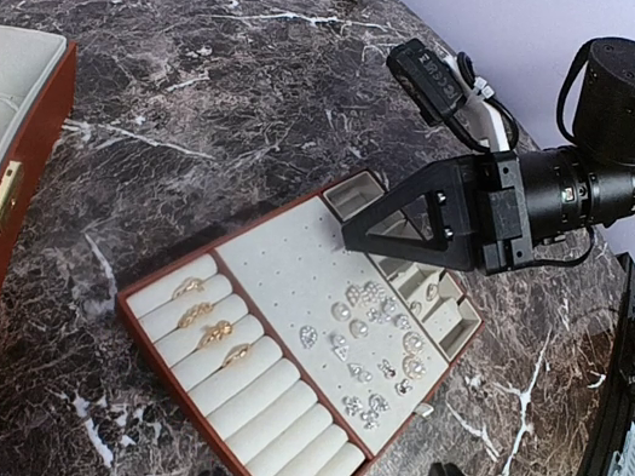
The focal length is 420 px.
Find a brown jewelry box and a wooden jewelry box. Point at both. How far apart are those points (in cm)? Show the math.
Brown jewelry box: pixel (162, 368), depth ≈ 18.8 cm
Wooden jewelry box: pixel (299, 347), depth ≈ 22.6 cm
Gap in the image plane ≈ 6.5 cm
Depth gap = 22.6 − 18.8 = 3.8 cm
Straight-line distance = √(gap in the image plane² + depth gap²) = √(6.5² + 3.8²) = 7.5 cm
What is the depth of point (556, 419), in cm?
33.6
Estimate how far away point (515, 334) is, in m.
0.354
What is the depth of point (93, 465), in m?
0.168
